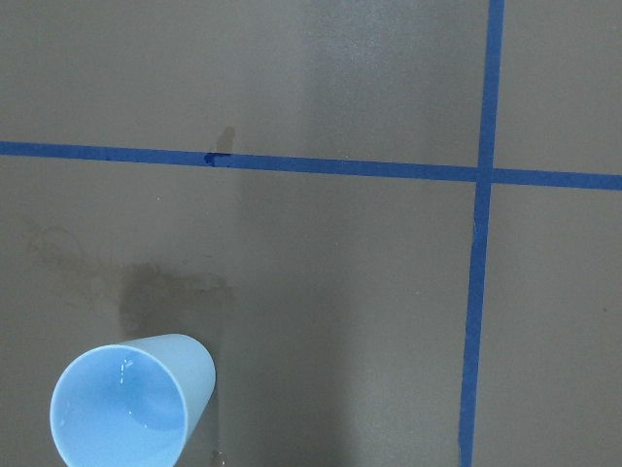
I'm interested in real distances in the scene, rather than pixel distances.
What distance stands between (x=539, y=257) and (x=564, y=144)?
0.08m

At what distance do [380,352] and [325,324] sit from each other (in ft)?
0.14

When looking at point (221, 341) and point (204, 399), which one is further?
point (221, 341)

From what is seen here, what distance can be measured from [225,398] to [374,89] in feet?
0.78

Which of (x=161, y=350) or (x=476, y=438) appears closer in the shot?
(x=161, y=350)

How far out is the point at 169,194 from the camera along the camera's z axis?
1.045ft

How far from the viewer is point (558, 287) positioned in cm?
29.5

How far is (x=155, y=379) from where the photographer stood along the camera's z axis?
31.1cm

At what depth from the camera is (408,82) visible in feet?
1.00

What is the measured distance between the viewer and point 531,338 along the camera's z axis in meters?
0.30

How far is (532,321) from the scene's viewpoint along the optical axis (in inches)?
11.67

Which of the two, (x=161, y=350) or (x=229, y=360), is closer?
(x=161, y=350)

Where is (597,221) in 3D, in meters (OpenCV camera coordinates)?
(0.187, -0.007, 0.293)

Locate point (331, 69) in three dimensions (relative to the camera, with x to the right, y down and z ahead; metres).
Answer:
(0.014, -0.112, 0.308)

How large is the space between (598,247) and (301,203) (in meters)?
0.20

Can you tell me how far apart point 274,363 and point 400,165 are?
0.16 metres

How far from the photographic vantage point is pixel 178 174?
31.8cm

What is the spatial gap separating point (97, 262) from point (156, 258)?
0.146 ft

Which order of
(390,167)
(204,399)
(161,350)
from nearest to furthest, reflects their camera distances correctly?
(161,350), (204,399), (390,167)

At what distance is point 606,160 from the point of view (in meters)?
0.29

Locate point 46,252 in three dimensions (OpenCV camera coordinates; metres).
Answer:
(-0.194, 0.015, 0.327)

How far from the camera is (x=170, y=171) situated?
0.32 meters

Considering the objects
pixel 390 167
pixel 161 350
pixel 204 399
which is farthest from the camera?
pixel 390 167
